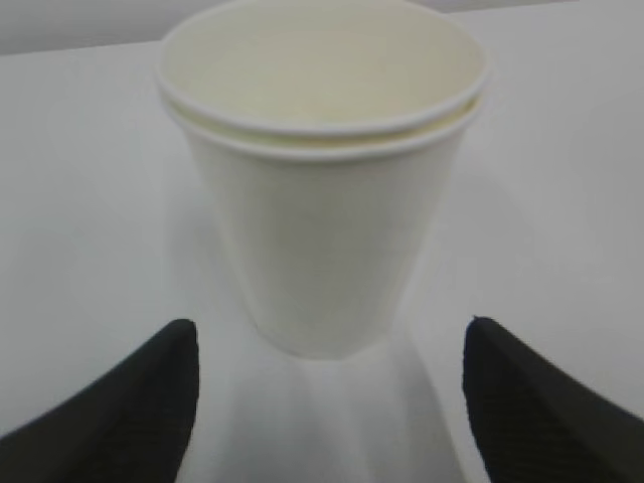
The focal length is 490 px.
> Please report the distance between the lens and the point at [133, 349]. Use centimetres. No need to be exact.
15
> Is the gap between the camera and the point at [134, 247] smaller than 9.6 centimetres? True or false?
False.
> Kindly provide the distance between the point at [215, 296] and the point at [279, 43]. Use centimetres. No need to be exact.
8
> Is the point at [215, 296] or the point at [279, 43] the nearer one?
point at [279, 43]
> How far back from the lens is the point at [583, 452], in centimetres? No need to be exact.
7
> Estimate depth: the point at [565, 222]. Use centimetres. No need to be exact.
20
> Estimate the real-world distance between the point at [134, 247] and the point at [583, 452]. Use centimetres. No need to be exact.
16
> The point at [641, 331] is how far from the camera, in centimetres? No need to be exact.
16
